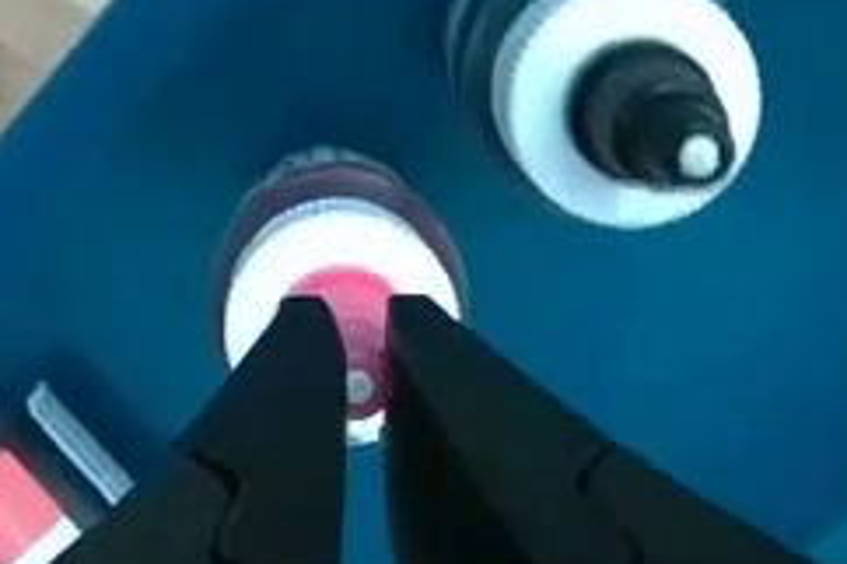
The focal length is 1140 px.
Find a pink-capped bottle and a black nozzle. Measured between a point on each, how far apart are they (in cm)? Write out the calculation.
Pink-capped bottle: pixel (337, 260), depth ≈ 11.9 cm
Black nozzle: pixel (610, 82), depth ≈ 11.6 cm
Difference in the image plane ≈ 3.3 cm
Depth difference = 11.9 - 11.6 = 0.3 cm
Straight-line distance = √(difference in the image plane² + depth difference²) = √(3.3² + 0.3²) = 3.3 cm
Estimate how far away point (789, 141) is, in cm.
21.4
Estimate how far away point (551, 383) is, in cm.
22.9
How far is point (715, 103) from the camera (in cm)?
11.2
